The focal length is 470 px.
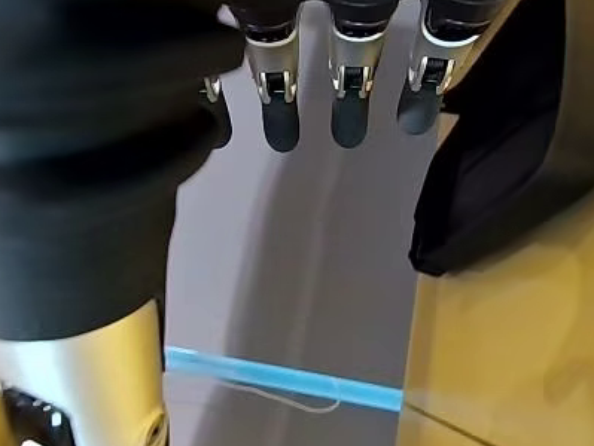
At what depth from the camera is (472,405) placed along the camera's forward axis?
1.109ft

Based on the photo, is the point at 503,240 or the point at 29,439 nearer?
the point at 29,439

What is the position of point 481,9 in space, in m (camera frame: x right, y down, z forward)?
(0.043, -0.050, 0.107)

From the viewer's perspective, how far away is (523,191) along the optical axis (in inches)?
9.51

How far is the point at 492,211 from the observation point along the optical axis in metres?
0.272

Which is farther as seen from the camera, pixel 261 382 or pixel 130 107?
pixel 261 382

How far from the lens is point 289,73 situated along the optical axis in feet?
0.542

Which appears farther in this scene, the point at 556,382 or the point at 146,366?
the point at 556,382

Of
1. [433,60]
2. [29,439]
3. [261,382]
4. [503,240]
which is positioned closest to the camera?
[29,439]

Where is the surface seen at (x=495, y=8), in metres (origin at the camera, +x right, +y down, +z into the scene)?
(0.046, -0.050, 0.107)

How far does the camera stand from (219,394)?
826 mm

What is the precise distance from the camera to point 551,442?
0.239 metres

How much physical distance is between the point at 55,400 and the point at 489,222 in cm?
25.8

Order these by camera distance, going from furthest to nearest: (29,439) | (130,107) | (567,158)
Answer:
(567,158) > (29,439) > (130,107)

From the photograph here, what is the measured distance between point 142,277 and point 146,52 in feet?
0.109

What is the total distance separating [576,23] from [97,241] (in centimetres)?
24.9

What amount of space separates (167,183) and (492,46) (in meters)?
0.335

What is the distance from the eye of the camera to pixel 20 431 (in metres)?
0.081

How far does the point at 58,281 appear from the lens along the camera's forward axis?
66 mm

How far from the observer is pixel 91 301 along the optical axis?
0.069 metres

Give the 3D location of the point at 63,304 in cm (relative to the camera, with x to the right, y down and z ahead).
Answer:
(-3.2, 1.1, 6.8)

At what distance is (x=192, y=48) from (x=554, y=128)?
0.694 feet

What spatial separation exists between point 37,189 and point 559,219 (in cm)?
28.7
